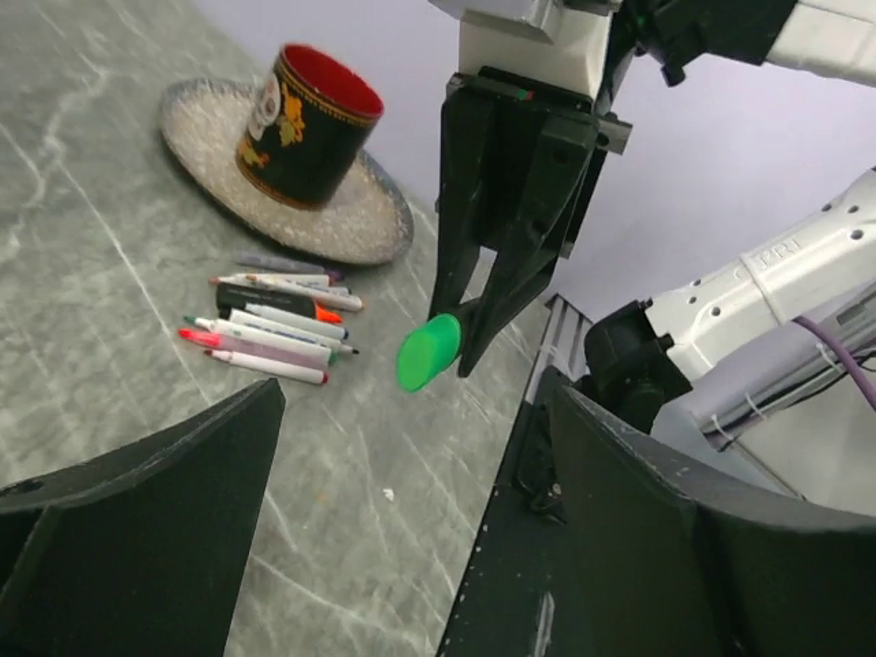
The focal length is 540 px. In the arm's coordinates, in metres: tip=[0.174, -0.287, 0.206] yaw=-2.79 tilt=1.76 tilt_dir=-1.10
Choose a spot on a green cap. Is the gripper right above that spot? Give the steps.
Green cap: at (430, 349)
Spot straight below the gripper: (198, 638)
Offset right in the picture ≈ 0.015 m
Offset up in the picture ≈ 0.048 m
Picture right, in the arm's axes = (cos(yaw), sin(yaw)) = (cos(-2.79), sin(-2.79)) = (-0.939, -0.344)
Picture up, in the arm's axes = (-sin(yaw), cos(yaw)) = (0.344, -0.939)
Move = offset right × picture right + offset up × picture up = 0.015 × (-0.939, -0.344) + 0.048 × (0.344, -0.939) = (0.002, -0.050) m
New position = tip + move = (0.174, -0.287) + (0.002, -0.050) = (0.176, -0.337) m
Length of the move = √(0.002² + (-0.050)²) = 0.050 m
Lined up (within 0.02 m)? 0.050 ≥ 0.02, so no
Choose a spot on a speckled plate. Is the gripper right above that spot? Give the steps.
Speckled plate: at (366, 225)
Spot straight below the gripper: (198, 638)
Offset right in the picture ≈ 0.024 m
Offset up in the picture ≈ 0.414 m
Picture right, in the arm's axes = (cos(yaw), sin(yaw)) = (cos(-2.79), sin(-2.79)) = (-0.939, -0.344)
Picture up, in the arm's axes = (-sin(yaw), cos(yaw)) = (0.344, -0.939)
Move = offset right × picture right + offset up × picture up = 0.024 × (-0.939, -0.344) + 0.414 × (0.344, -0.939) = (0.120, -0.397) m
New position = tip + move = (0.174, -0.287) + (0.120, -0.397) = (0.294, -0.684) m
Length of the move = √(0.120² + (-0.397)²) = 0.415 m
Lined up (within 0.02 m)? 0.415 ≥ 0.02, so no
